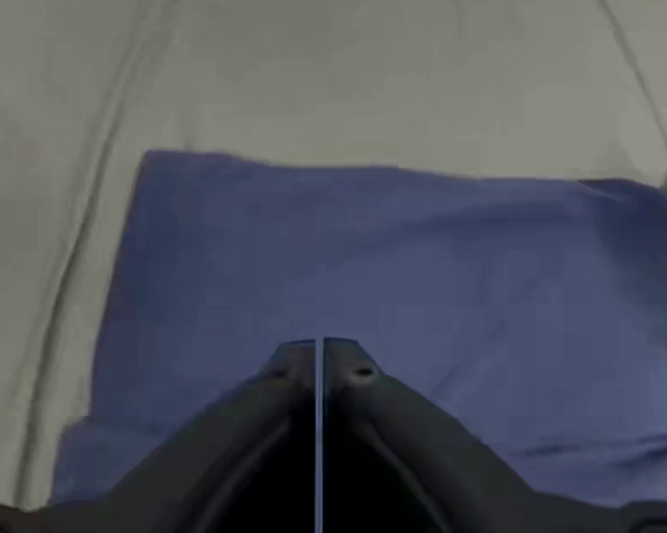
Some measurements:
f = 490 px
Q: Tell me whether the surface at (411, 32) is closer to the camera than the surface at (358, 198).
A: Nope
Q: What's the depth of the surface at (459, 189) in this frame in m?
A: 0.329 m
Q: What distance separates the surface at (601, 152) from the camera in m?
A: 0.376 m
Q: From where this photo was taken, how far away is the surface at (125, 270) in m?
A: 0.269 m
